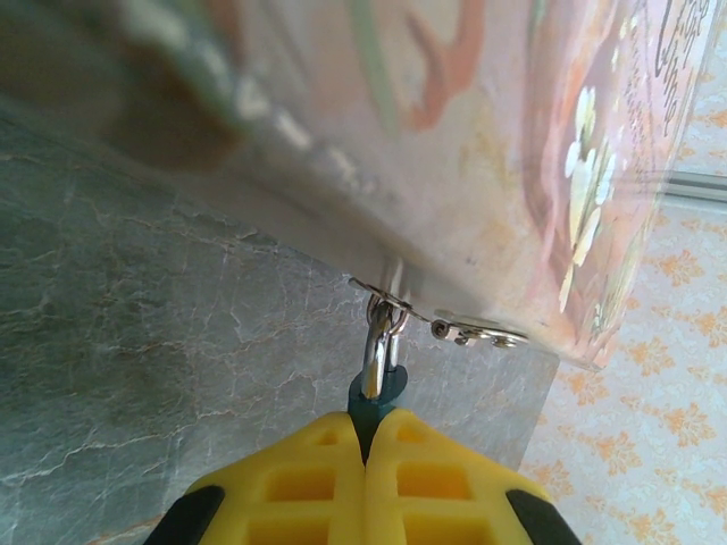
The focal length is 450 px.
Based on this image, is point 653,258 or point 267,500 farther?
point 653,258

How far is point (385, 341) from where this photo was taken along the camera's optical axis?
0.302ft

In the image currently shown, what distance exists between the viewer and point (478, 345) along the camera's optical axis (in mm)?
314

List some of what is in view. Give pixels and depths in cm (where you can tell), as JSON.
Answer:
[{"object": "padlock", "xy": [376, 400], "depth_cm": 9.1}, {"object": "hasp", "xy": [471, 332]}]

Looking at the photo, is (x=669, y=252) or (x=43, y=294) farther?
(x=669, y=252)

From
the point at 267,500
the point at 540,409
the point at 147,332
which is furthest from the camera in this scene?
the point at 540,409

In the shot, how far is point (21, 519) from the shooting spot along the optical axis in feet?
0.33

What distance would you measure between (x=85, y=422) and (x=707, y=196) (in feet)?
2.67

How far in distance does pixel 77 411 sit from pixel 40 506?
0.02 meters

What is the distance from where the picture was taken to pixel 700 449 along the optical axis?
0.56 meters

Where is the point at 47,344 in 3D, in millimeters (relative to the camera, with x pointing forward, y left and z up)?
(93, 66, -15)

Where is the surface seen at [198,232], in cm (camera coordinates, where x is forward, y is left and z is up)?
(11.5, 4.1, 1.1)

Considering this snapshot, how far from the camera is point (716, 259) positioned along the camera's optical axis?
2.081 ft

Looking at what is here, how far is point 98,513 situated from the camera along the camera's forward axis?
11.4 centimetres

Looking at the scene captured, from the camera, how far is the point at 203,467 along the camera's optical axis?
0.14m

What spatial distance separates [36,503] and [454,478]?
0.10m

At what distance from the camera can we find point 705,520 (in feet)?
1.75

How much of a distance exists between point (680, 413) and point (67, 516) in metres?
0.70
